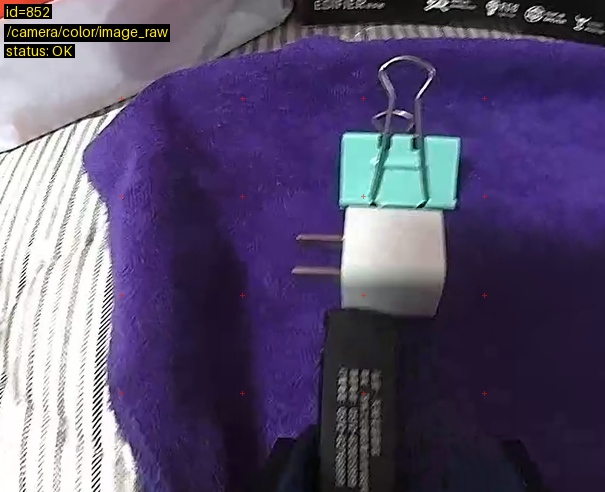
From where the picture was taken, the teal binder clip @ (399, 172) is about 16.4 centimetres away.
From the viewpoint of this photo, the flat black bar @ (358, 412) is 11.7 centimetres away.
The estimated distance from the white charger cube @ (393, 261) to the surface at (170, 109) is 10.6 centimetres.
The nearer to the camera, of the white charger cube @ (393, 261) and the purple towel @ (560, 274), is the white charger cube.
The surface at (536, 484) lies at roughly 8.0 centimetres from the camera.
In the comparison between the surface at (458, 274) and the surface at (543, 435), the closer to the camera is the surface at (543, 435).
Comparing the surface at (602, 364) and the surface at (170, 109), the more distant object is the surface at (170, 109).
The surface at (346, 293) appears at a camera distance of 13.1 centimetres.
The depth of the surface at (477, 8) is 25.3 centimetres.
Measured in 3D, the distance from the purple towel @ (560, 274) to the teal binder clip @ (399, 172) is 6.8 centimetres.
